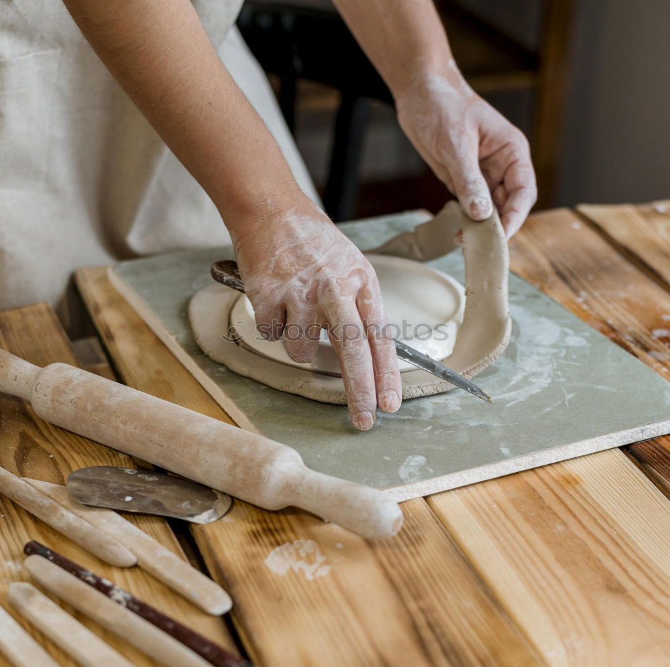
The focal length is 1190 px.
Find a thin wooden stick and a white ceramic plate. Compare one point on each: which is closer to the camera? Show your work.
Thin wooden stick: at (146, 552), depth: about 65.5 cm
White ceramic plate: at (407, 313), depth: about 83.7 cm
Depths: 65.5 < 83.7
Answer: thin wooden stick
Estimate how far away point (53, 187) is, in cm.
95.7
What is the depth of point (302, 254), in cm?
73.5
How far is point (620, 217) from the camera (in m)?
1.058
